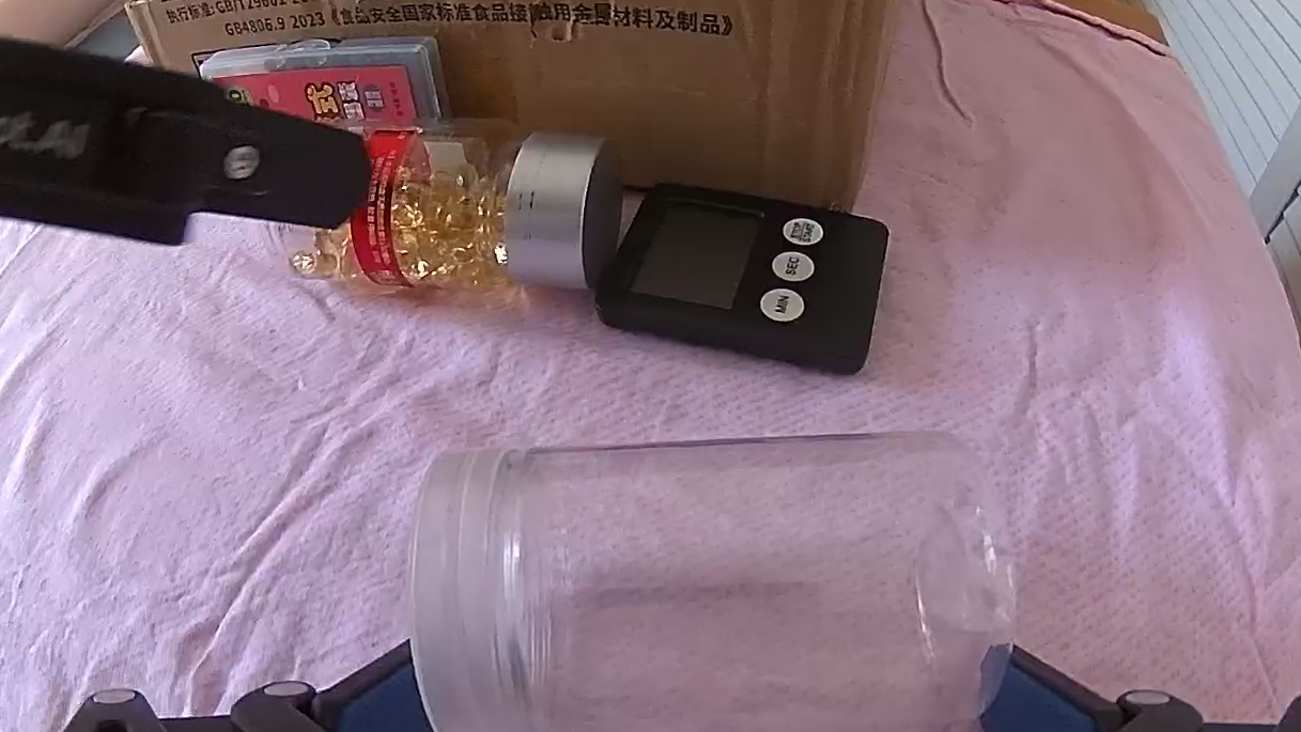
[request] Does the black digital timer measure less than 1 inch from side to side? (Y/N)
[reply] N.
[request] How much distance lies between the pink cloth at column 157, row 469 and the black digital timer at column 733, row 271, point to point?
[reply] I'd say 6.4 inches.
